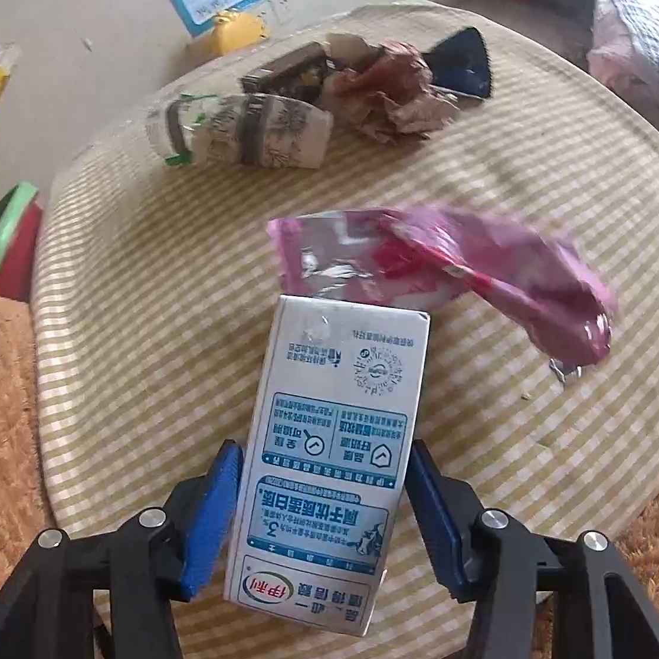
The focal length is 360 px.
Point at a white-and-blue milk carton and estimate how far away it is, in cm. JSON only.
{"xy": [334, 452], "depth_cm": 10.5}
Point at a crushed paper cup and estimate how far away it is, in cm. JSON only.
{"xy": [252, 131], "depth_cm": 17.6}
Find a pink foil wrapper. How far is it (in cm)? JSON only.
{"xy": [470, 275], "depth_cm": 11.8}
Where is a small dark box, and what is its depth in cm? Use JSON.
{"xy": [287, 75], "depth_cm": 18.3}
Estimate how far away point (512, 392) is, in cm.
14.3
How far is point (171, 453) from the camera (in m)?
0.165
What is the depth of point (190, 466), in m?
0.161
